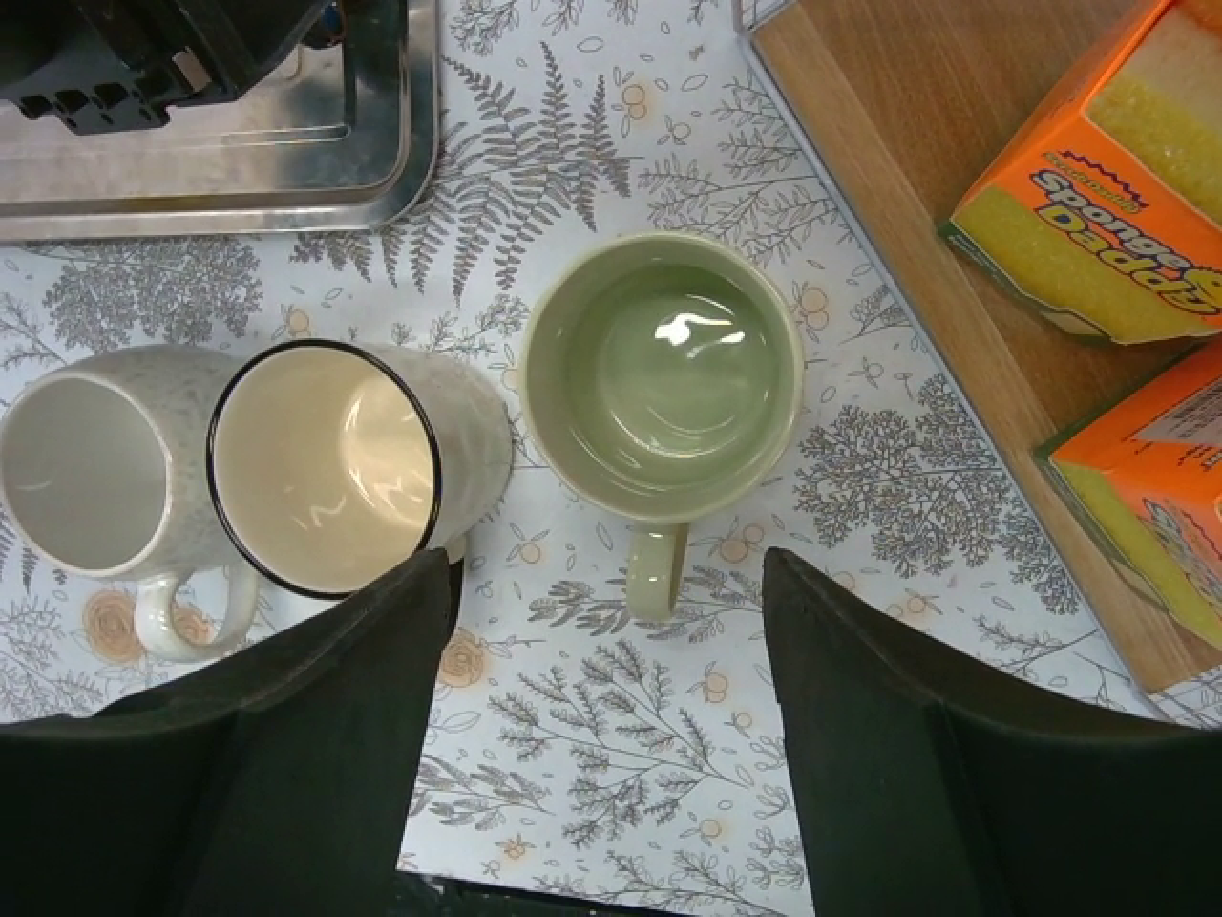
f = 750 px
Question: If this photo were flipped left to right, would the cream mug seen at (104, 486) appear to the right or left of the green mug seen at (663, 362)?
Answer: right

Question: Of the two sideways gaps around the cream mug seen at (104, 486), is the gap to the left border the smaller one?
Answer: yes

